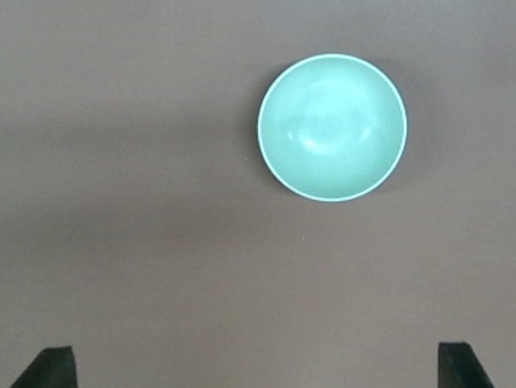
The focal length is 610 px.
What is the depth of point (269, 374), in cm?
64.1
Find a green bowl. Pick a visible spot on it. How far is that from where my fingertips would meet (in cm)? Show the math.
Where the fingertips would meet: at (258, 355), depth ≈ 16.4 cm
Green bowl: at (331, 113), depth ≈ 59.9 cm
Ahead = object depth − fingertip depth = 59.9 − 16.4 = 43.5 cm
Right of the fingertips ≈ 4.3 cm
Down from the fingertips ≈ -7.8 cm
Total distance = √(ahead² + right² + down²) = √(43.5² + 4.3² + (-7.8)²) = 44.4 cm
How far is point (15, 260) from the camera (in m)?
0.620
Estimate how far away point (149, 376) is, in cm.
64.0
